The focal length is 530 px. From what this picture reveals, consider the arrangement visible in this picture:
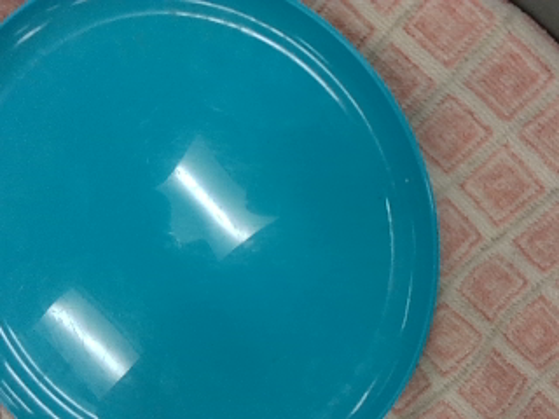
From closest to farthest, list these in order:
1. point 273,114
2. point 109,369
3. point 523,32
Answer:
point 523,32, point 273,114, point 109,369

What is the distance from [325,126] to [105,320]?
10.3 centimetres

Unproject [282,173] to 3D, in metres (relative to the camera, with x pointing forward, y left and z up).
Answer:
(0.168, 0.002, 0.011)

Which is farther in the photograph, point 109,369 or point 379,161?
point 109,369

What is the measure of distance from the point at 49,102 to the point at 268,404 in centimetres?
12.6

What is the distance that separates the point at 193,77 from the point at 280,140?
35 mm

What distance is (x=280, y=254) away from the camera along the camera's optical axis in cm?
17.2

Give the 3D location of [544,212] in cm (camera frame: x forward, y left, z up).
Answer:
(15.4, -7.3, -0.1)

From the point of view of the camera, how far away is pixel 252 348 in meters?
0.179

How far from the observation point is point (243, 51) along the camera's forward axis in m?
0.166

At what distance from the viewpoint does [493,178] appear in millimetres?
156

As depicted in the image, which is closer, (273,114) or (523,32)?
(523,32)

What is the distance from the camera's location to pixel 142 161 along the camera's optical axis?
178 millimetres

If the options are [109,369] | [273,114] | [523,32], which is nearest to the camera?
[523,32]

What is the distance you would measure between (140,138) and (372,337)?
0.325 ft

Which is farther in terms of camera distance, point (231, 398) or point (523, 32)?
point (231, 398)

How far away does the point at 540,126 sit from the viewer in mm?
149

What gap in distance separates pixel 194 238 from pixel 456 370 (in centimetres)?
9.3

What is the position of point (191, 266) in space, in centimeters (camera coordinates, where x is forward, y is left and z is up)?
(17.9, 3.3, -1.9)

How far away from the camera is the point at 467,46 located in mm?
150

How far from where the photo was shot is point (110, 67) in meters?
0.176

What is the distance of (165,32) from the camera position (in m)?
0.171
